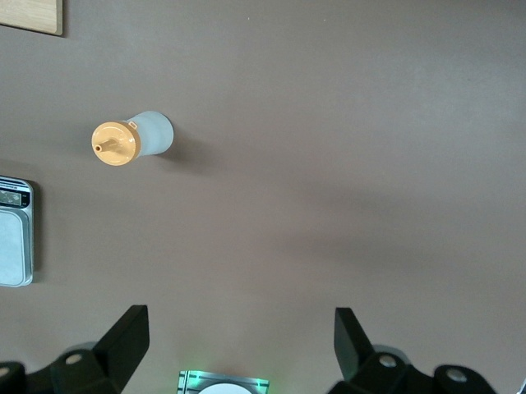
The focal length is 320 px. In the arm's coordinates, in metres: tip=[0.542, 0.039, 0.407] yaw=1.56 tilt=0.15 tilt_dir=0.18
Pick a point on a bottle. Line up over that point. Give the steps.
Bottle: at (132, 139)
Going straight down, the gripper lands at: (250, 172)
Offset right in the picture ~ -0.139 m
Offset up in the picture ~ 0.072 m
Picture right, in the arm's axes = (cos(yaw), sin(yaw)) = (cos(1.56), sin(1.56)) = (0.011, 1.000)
Picture up, in the arm's axes = (-sin(yaw), cos(yaw)) = (-1.000, 0.011)
Move = offset right * picture right + offset up * picture up = -0.139 * (0.011, 1.000) + 0.072 * (-1.000, 0.011) = (-0.074, -0.138) m
Target = tip + move = (0.542, 0.039) + (-0.074, -0.138) = (0.468, -0.099) m
Distance to move = sqrt((-0.074)**2 + (-0.138)**2) = 0.157 m
Lined up before the move (within 0.02 m)? 0.157 >= 0.02, so no
